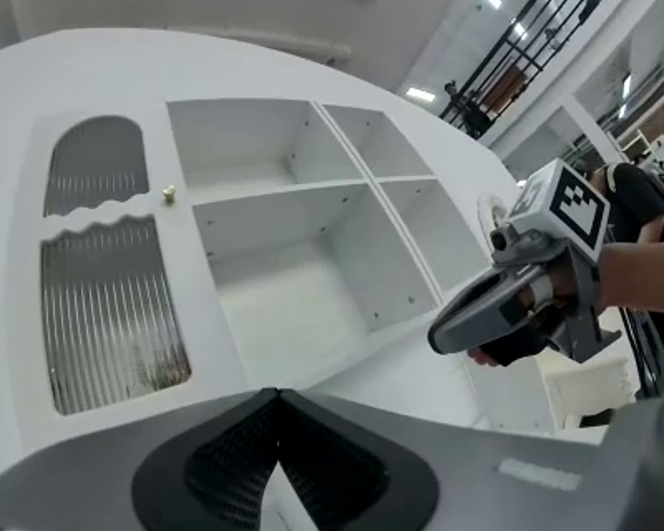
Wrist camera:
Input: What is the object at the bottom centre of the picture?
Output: It is a pair of black, textured gripper fingers.
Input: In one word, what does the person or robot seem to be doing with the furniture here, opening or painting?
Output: Opening
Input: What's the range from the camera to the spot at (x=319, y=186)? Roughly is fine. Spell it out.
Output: four hundred ninety-five millimetres
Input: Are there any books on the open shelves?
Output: No, the shelves are empty.
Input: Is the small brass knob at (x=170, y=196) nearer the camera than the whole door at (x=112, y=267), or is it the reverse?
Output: the whole door
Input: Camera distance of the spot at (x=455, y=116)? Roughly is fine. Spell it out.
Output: three thousand eight hundred forty millimetres
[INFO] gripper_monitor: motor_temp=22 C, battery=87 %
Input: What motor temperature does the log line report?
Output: 22 C
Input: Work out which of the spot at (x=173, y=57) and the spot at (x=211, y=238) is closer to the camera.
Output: the spot at (x=211, y=238)
